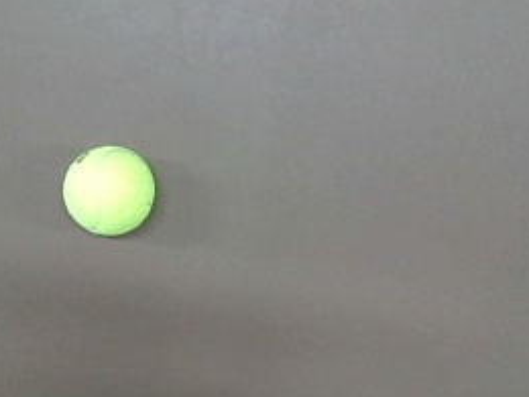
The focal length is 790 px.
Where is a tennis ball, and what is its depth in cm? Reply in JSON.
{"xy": [108, 188], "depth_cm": 55.7}
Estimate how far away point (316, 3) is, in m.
0.594
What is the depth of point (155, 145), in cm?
60.6
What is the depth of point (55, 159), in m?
0.607
